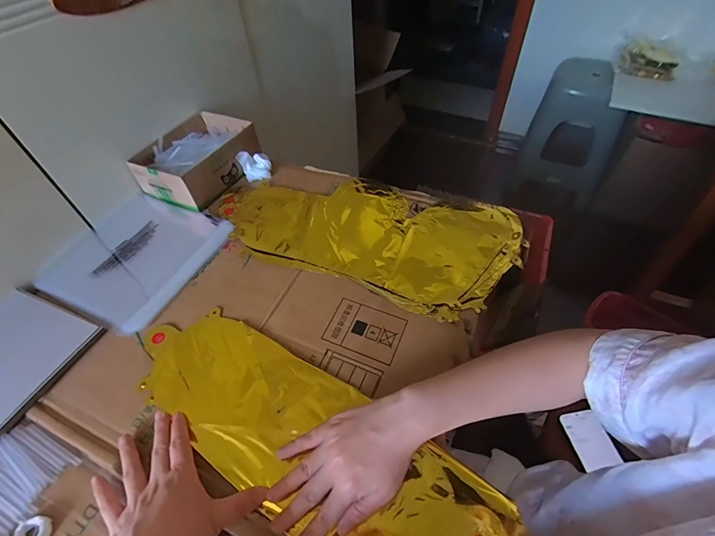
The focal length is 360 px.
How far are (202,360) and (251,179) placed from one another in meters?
0.35

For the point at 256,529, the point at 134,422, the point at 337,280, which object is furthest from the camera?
the point at 337,280

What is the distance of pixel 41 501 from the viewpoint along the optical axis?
338 mm

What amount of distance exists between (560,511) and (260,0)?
4.267 ft

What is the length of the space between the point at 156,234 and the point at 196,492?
39.6 centimetres

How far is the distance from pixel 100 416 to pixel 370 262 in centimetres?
36.4

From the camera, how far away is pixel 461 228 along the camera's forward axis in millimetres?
555

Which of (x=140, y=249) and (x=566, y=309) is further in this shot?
(x=566, y=309)

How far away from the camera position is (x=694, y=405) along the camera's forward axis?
0.26 m

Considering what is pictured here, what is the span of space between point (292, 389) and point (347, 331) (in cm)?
9.6

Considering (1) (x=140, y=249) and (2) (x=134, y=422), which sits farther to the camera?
(1) (x=140, y=249)

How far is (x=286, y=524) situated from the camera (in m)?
0.32

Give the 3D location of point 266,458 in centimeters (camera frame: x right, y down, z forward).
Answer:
(-9.0, 19.0, 35.7)

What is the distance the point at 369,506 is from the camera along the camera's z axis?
31.1 centimetres

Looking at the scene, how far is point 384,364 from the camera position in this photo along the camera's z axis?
0.42 m

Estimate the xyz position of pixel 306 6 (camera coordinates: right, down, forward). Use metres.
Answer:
(-0.150, -0.773, 1.058)

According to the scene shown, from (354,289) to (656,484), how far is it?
0.34 meters

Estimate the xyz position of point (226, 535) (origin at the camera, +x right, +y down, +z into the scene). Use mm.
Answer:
(-117, 240, 321)

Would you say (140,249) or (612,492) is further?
(140,249)

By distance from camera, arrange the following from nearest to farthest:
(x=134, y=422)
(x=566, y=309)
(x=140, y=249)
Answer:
1. (x=134, y=422)
2. (x=140, y=249)
3. (x=566, y=309)

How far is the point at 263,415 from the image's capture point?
1.252 ft

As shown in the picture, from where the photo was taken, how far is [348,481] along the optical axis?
30.6cm

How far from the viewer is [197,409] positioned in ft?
1.28
